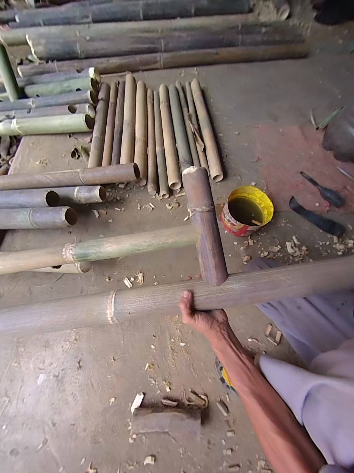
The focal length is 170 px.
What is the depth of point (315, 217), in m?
0.649
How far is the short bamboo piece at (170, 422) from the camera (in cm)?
43.2
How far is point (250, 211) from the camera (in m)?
0.562
